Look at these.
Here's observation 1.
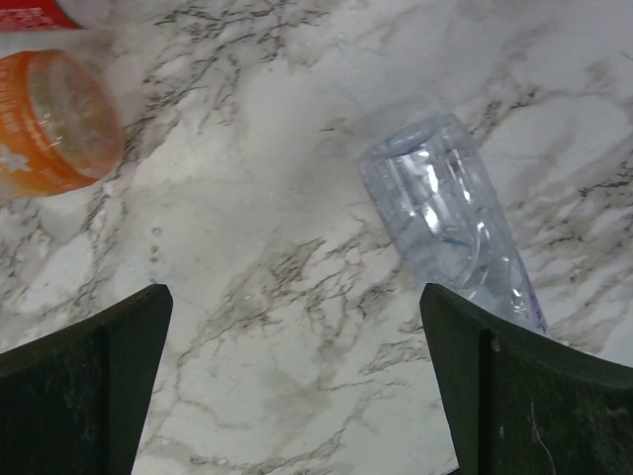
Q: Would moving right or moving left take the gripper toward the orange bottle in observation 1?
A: left
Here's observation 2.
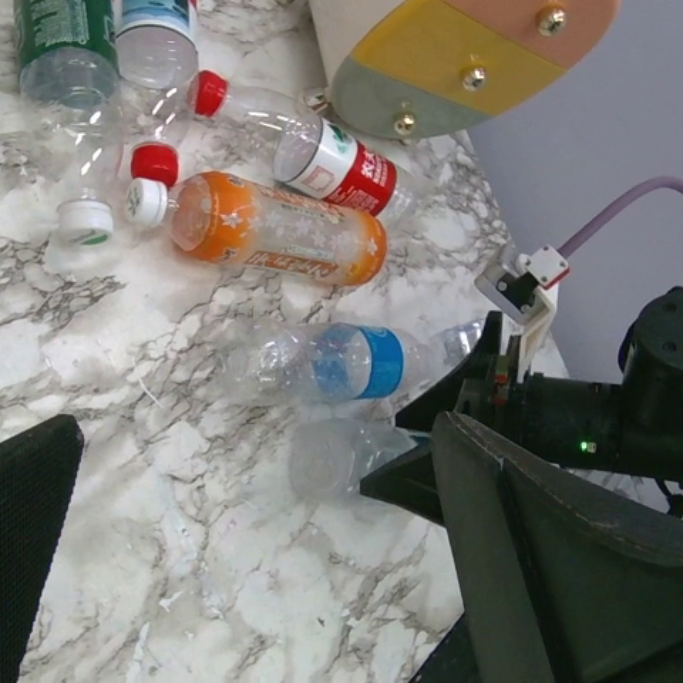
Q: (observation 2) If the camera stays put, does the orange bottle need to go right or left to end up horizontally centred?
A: right
